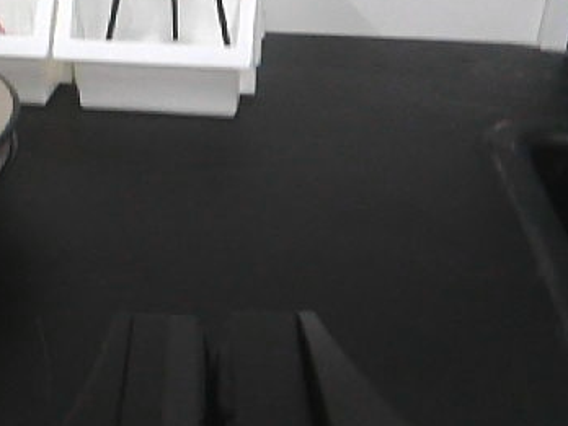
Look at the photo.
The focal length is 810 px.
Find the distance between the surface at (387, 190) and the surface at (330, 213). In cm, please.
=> 5.2 cm.
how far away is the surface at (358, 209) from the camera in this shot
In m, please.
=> 0.546 m.
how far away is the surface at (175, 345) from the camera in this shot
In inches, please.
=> 4.2 in.
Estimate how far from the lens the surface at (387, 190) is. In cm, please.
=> 56.8 cm.
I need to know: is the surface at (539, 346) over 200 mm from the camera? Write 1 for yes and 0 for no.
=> 1
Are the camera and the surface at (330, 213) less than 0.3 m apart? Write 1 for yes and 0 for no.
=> 0
